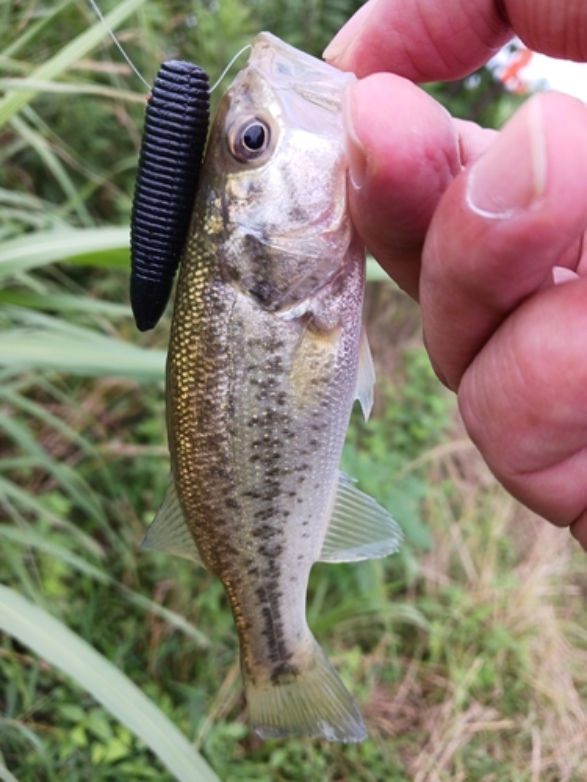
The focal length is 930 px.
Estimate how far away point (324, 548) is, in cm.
17.5
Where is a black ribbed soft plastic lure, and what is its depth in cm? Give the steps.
Position in the image: (165, 185)
Edge pixels: (143, 329), (187, 63)
Apparent size = √((187 - 143)² + (329 - 63)²) = 270 px
Actual size ≈ 4.2 cm
Depth = focal length × actual size / apparent size = 930 × 4.2 / 270 = 14.5 cm
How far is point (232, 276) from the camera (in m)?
0.15
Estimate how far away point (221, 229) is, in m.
0.15
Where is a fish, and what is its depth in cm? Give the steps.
Position in the image: (270, 383)
Edge pixels: (270, 33), (276, 734)
Apparent size = √((276 - 270)² + (734 - 33)²) = 701 px
Actual size ≈ 11.9 cm
Depth = focal length × actual size / apparent size = 930 × 11.9 / 701 = 15.8 cm
